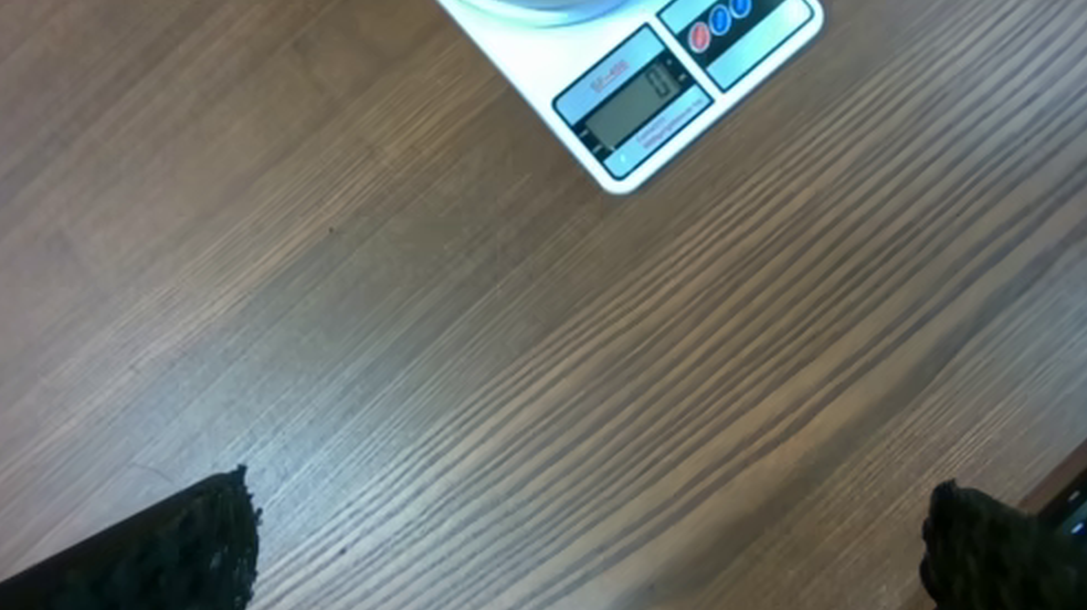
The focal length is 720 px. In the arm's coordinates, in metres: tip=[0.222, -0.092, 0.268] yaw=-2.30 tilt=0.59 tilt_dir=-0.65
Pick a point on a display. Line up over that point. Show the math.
Display: pixel (655, 87)
Where the gripper would land: (631, 399)
Error right in the image ≈ 0.010 m
Error up in the image ≈ 0.161 m
Image right, in the arm's axes = (cos(yaw), sin(yaw)) = (cos(-2.30), sin(-2.30)) = (-0.666, -0.746)
Image up, in the arm's axes = (-sin(yaw), cos(yaw)) = (0.746, -0.666)
Move = error right · image right + error up · image up = 0.010 · (-0.666, -0.746) + 0.161 · (0.746, -0.666) = (0.113, -0.115) m
New position = tip + move = (0.222, -0.092) + (0.113, -0.115) = (0.335, -0.207) m
Length of the move = √(0.113² + (-0.115)²) = 0.161 m
Lined up already (within 0.02 m)? 0.161 ≥ 0.02, so no
